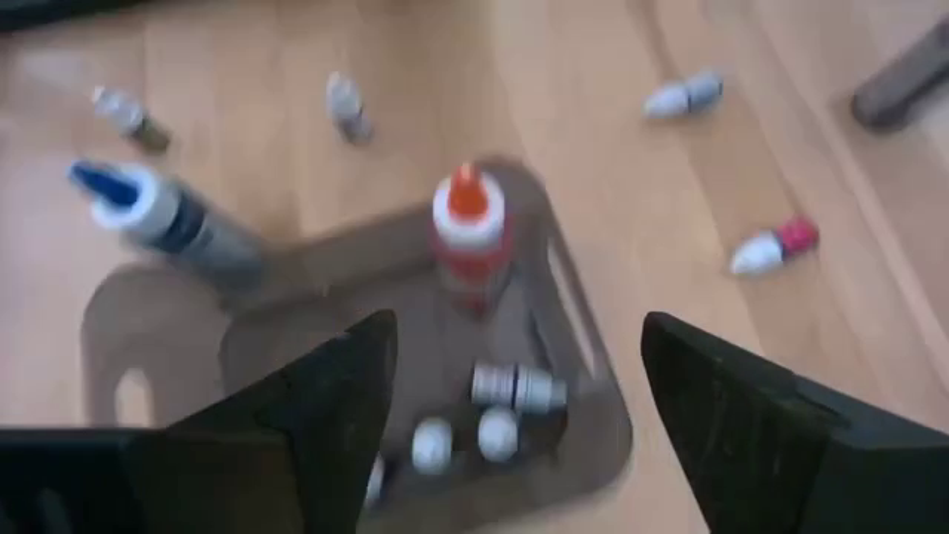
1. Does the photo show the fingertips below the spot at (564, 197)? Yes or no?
yes
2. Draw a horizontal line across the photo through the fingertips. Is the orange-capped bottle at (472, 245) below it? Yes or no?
no
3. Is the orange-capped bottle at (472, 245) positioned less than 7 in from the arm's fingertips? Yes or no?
yes
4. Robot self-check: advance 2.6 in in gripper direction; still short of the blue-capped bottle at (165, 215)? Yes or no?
yes
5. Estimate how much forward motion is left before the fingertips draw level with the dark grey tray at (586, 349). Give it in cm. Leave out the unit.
13.3
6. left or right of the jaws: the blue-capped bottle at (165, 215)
left
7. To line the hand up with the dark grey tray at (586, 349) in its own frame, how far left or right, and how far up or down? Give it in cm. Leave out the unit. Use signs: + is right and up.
(5.0, -7.8)
